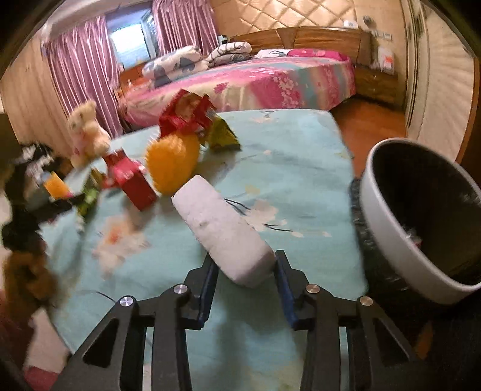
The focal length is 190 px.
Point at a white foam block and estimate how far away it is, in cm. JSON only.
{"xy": [222, 228], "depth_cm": 10.2}
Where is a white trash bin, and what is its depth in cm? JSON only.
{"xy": [390, 217], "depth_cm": 10.2}
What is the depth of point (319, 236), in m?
0.146
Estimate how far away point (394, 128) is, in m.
1.117
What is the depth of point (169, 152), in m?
0.183
